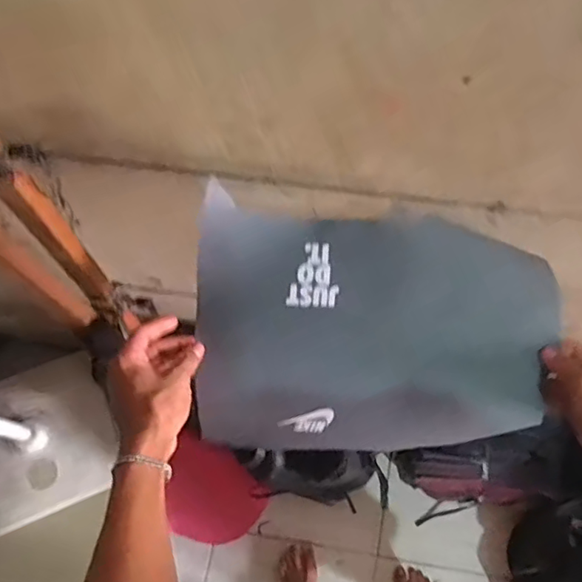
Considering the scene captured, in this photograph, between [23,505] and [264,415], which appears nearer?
[264,415]

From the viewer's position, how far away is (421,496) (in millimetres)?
1256

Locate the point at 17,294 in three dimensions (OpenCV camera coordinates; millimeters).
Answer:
(-547, 14, 1224)

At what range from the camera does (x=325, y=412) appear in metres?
0.571

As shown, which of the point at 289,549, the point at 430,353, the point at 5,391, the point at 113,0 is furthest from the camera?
the point at 5,391

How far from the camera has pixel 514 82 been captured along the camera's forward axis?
46.7cm

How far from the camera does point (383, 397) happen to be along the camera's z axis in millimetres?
606

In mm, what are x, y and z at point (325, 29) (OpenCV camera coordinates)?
(30, -204, 469)

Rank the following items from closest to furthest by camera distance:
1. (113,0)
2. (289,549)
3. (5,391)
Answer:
(113,0)
(289,549)
(5,391)

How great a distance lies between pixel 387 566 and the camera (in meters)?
1.204

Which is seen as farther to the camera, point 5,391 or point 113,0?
point 5,391

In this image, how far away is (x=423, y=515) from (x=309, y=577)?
29.1 centimetres

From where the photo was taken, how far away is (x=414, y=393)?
0.598 meters

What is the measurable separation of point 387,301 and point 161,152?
0.954ft

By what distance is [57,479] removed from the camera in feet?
4.396

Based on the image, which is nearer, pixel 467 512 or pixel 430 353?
pixel 430 353

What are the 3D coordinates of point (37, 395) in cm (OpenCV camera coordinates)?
(-59.4, 25.4, 140.4)

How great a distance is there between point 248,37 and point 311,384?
33.9 centimetres

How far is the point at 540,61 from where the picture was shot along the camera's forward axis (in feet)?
1.460

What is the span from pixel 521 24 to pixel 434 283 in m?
0.253

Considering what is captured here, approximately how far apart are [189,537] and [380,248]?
3.081ft

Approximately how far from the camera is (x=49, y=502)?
1.325 m

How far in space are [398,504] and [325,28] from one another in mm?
1079
